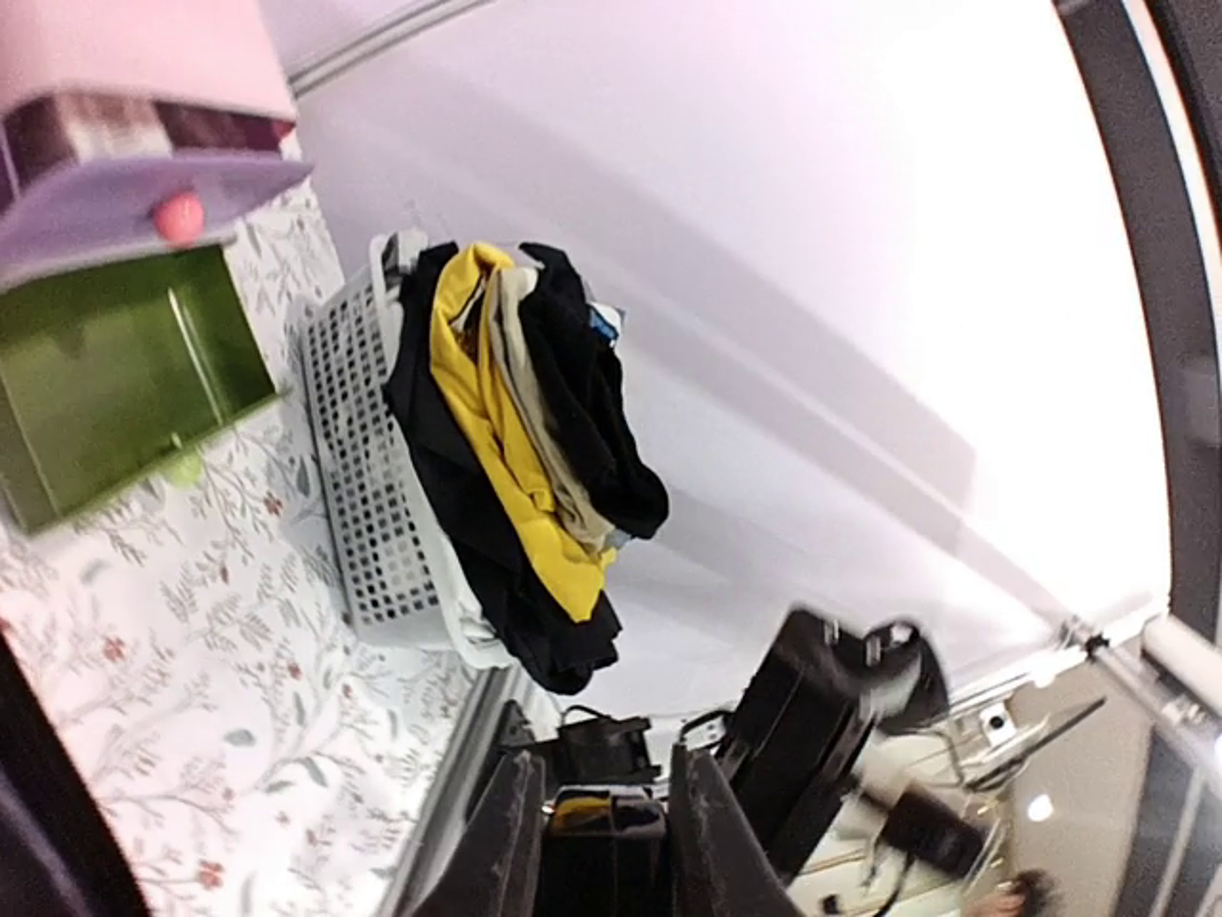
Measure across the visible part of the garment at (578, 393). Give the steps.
Actual size ~ 4.8 cm
Edge pixels: (547, 405), (621, 378)
Size in the image = sqrt((621 - 547)**2 + (405 - 378)**2) = 79 px
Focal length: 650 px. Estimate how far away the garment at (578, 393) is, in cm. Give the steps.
Distance from the camera = focal length * actual size / size in the image = 650 * 4.8 / 79 = 39.5 cm
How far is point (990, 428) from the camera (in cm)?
70.2
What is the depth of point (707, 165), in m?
0.655
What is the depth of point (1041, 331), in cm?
67.0
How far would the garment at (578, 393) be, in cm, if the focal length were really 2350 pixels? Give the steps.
Distance from the camera = focal length * actual size / size in the image = 2350 * 4.8 / 79 = 142.8 cm
